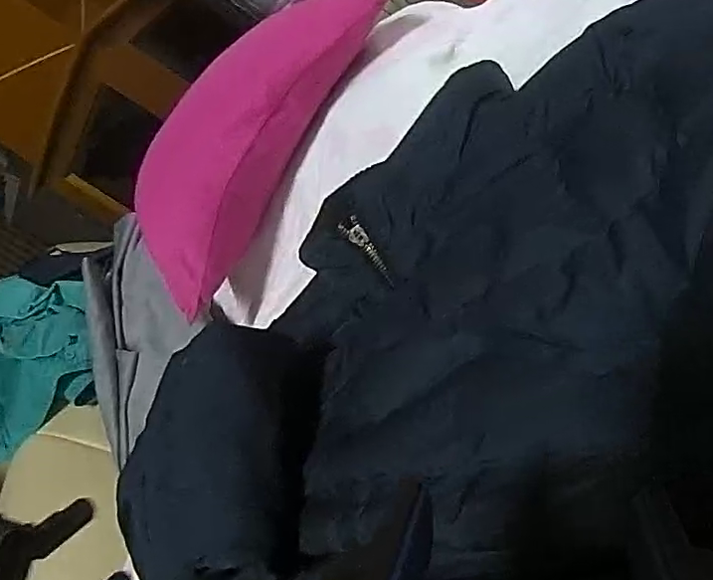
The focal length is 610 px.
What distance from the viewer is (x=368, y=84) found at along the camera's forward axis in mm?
638

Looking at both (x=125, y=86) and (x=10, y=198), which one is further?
(x=10, y=198)

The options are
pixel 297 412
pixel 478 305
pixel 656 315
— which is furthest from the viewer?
pixel 297 412

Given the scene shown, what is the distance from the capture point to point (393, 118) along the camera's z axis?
61.1 cm

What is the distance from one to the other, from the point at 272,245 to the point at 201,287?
120 millimetres

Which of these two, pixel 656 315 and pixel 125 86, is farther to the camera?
pixel 125 86

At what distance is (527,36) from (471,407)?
14.24 inches

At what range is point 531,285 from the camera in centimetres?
24.0

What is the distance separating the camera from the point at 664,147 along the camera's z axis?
190 millimetres

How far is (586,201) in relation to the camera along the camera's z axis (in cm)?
23.3

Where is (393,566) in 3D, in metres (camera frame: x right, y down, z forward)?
(0.004, 0.042, 0.088)

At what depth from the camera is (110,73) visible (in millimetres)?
990

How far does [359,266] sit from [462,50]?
1.057 feet

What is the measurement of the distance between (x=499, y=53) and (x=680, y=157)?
364 mm

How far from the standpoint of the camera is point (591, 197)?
0.757ft

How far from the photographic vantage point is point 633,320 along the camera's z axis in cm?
18.9

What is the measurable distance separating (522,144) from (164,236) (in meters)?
0.476

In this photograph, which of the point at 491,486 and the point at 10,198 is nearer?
the point at 491,486

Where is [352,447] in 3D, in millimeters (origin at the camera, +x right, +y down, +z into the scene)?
(-3, 75, 290)

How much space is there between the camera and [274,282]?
716 mm

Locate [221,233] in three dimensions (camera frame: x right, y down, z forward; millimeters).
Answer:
(-148, -61, 650)

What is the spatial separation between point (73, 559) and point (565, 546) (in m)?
0.804

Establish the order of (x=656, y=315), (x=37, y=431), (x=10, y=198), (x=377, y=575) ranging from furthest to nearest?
(x=10, y=198), (x=37, y=431), (x=656, y=315), (x=377, y=575)
